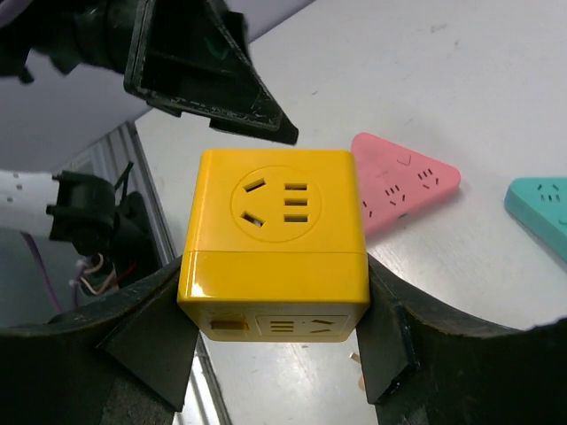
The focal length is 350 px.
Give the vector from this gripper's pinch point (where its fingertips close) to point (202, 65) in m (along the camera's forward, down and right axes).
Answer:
(0.048, -0.101, -0.045)

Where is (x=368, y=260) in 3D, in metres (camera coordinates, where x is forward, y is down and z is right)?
(0.121, 0.017, 0.027)

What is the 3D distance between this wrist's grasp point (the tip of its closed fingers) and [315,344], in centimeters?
27.5

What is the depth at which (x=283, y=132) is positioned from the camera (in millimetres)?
291

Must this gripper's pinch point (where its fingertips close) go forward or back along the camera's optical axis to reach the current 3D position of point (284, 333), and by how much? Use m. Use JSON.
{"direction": "back", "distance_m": 0.020}

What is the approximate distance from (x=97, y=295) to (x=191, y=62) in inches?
17.75

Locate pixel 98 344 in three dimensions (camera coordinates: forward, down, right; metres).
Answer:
(0.066, 0.026, -0.037)

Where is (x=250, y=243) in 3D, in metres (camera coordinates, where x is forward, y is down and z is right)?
(0.110, 0.010, -0.013)

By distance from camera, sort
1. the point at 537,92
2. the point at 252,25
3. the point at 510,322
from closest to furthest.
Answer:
the point at 510,322 → the point at 537,92 → the point at 252,25

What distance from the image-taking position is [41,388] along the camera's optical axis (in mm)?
56

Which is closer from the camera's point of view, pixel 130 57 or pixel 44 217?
pixel 130 57

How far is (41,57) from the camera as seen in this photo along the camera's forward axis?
559 mm

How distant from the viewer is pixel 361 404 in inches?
13.67

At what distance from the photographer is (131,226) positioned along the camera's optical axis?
0.504 m

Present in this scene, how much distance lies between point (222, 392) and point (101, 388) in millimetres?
375

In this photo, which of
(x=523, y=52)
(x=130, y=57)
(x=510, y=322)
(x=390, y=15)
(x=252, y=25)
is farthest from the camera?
(x=252, y=25)

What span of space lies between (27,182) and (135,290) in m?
0.393

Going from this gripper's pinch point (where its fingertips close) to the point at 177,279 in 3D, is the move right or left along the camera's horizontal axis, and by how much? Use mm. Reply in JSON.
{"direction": "left", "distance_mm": 30}

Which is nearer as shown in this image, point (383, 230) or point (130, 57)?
point (130, 57)

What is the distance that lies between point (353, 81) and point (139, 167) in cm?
40.2

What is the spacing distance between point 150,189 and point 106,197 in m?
0.151

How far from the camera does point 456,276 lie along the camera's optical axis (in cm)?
37.2

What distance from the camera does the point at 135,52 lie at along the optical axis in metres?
0.188

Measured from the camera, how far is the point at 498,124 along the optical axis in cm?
43.7

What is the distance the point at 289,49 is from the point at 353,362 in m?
0.543

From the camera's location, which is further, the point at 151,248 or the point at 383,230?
the point at 151,248

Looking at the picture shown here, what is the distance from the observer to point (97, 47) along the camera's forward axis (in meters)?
0.239
